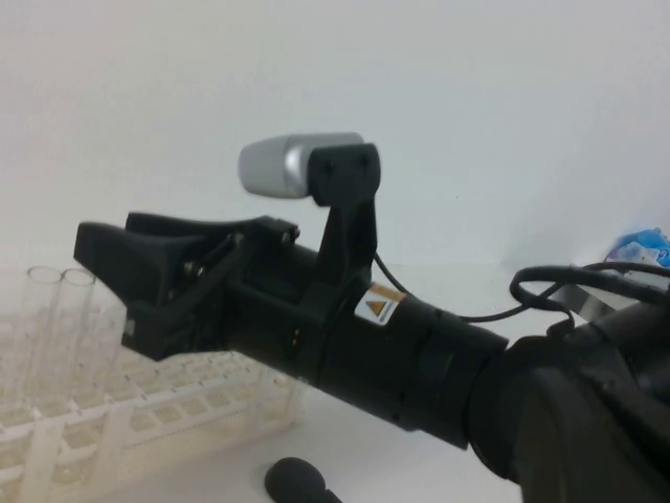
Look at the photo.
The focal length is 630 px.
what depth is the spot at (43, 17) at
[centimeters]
43.0 centimeters
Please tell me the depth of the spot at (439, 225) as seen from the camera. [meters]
0.702 meters
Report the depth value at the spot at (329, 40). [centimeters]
53.7 centimeters
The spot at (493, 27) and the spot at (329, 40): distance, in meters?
0.177 meters
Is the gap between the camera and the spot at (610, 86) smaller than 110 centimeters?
yes
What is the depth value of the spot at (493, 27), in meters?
0.610 meters
